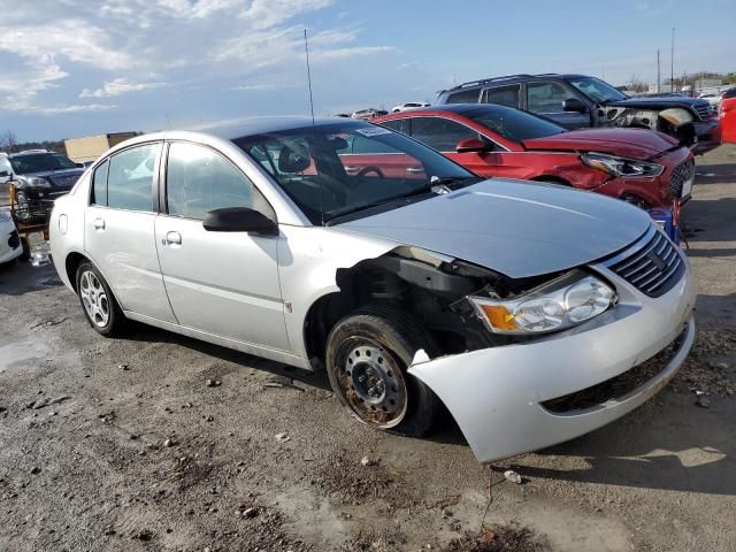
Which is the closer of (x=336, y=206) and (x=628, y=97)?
(x=336, y=206)

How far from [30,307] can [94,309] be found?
2.02 meters

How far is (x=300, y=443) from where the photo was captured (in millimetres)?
3307

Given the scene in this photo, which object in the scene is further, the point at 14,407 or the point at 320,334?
the point at 14,407

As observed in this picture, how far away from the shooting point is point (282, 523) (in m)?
2.66

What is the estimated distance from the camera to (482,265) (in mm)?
2674

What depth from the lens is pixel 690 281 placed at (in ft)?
10.3

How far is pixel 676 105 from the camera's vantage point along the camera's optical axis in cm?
1010

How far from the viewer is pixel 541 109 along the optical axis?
995 cm

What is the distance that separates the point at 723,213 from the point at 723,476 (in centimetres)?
604

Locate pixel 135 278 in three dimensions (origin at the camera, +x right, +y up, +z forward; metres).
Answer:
(-1.70, -0.02, 4.43)

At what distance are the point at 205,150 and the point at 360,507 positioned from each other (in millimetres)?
2386

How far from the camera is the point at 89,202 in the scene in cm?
489

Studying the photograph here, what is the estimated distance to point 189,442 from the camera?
11.3ft

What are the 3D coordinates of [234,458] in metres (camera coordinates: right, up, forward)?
(-0.71, -0.97, 3.24)

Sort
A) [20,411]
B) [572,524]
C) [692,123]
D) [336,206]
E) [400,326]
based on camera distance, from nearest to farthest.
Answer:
[572,524]
[400,326]
[336,206]
[20,411]
[692,123]

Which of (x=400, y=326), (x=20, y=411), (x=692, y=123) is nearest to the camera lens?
(x=400, y=326)

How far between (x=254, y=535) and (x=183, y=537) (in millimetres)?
323

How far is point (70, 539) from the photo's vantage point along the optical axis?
2.71 m

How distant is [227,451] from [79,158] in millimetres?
23536

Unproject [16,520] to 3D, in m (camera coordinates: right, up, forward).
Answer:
(-1.68, -1.17, 2.90)

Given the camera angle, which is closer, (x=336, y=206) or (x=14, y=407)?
(x=336, y=206)

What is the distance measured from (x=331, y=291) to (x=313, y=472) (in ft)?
2.98
